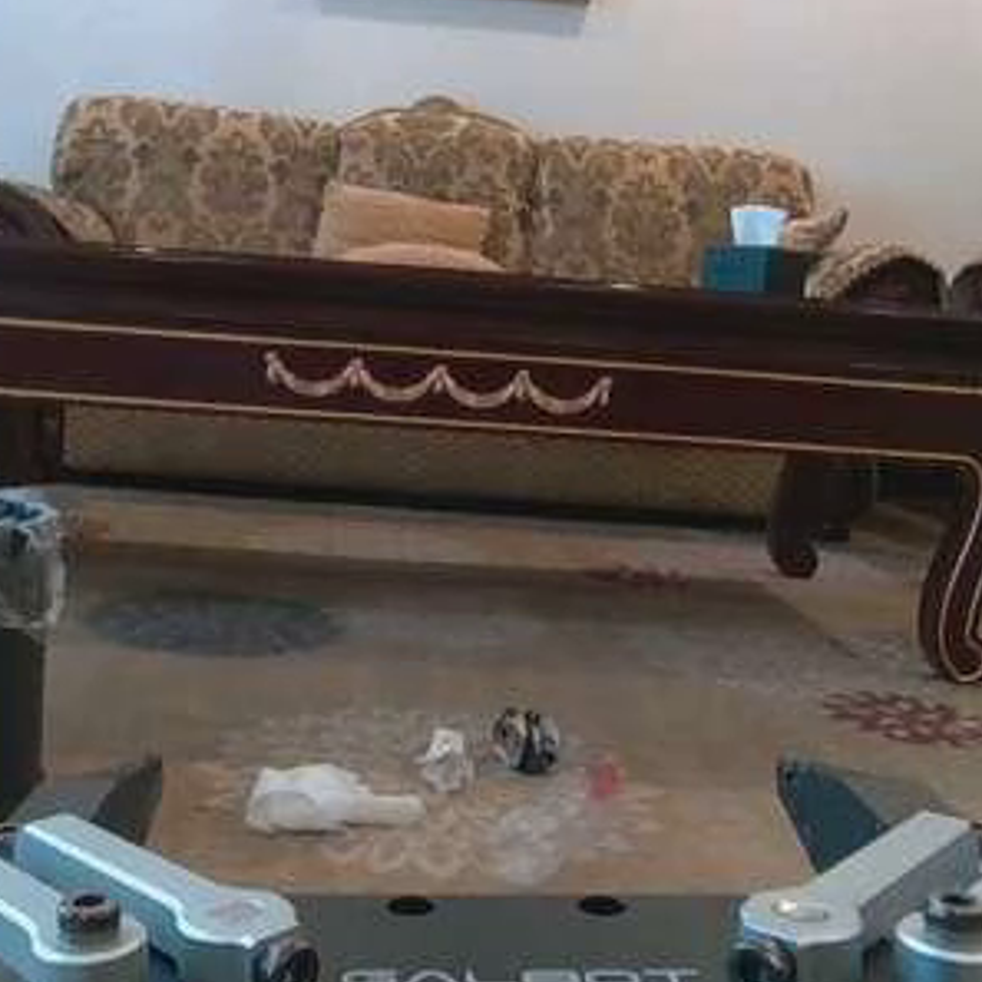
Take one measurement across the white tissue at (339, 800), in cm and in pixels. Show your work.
Actual size ≈ 16.6 cm
Opposite edges: (246, 800), (424, 800)
Apparent size = 424 - 246 = 178 px
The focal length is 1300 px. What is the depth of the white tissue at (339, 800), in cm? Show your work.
Distance = focal length · actual size / apparent size = 1300 · 16.6 / 178 = 121.2 cm
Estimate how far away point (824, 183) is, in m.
3.812
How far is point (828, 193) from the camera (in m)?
3.810
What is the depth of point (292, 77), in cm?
372.6
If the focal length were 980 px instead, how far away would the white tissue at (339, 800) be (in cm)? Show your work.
Distance = focal length · actual size / apparent size = 980 · 16.6 / 178 = 91.4 cm
